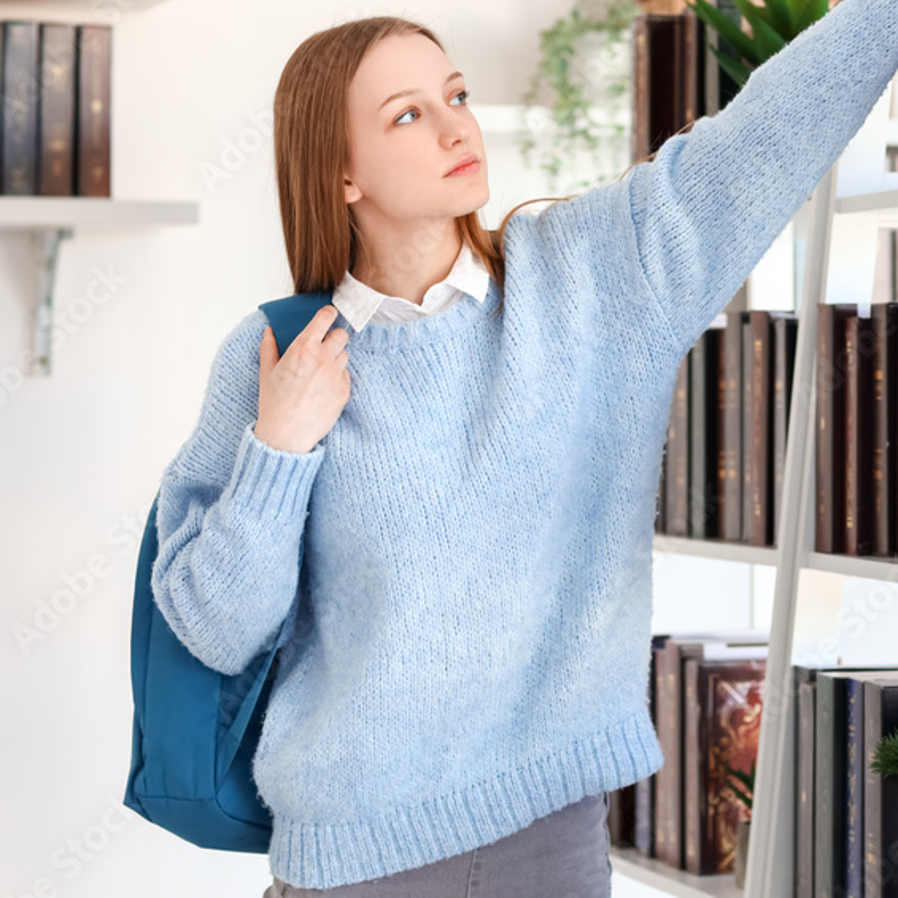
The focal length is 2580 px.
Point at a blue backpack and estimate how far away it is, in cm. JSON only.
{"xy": [201, 701], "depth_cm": 222.9}
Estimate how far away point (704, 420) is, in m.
2.773
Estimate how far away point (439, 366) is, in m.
2.201
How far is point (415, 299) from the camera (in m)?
2.258
